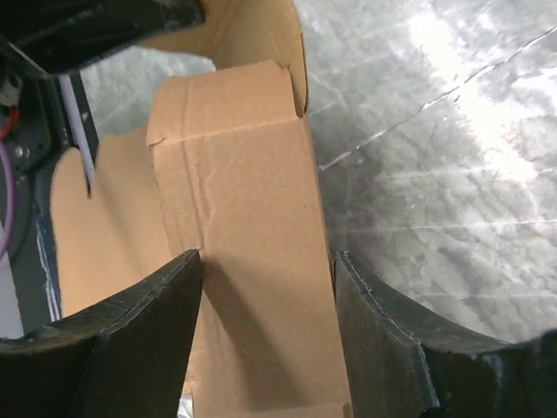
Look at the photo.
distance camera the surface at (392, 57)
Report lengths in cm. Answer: 23.0 centimetres
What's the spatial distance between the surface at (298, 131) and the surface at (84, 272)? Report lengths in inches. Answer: 10.5 inches
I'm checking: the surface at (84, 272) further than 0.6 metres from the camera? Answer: no
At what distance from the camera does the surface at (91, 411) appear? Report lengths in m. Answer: 0.065 metres
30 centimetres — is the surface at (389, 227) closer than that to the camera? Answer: yes
